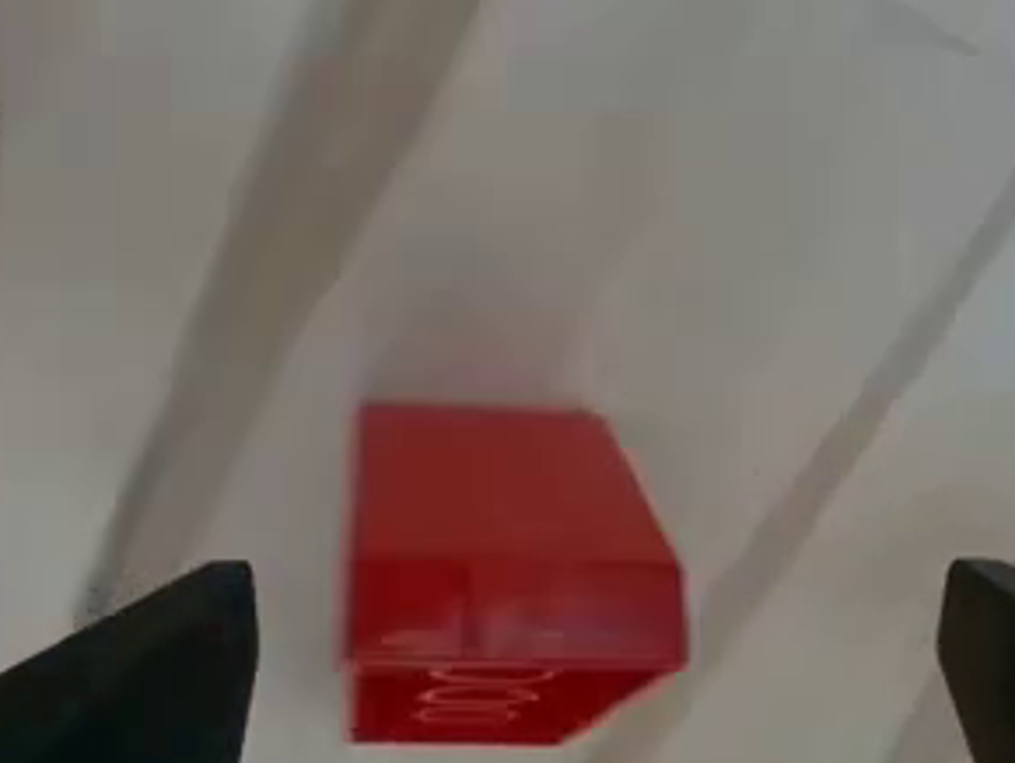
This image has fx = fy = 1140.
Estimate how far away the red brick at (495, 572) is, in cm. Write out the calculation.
True span ≈ 3.1 cm
Edge pixels: (348, 572), (680, 572)
Span in pixels = 680 - 348 = 332 px
Depth = focal length * true span / span in pixels = 1140 * 3.1 / 332 = 10.6 cm
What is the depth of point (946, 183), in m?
0.138
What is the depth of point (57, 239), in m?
0.131
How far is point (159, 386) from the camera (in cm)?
14.0
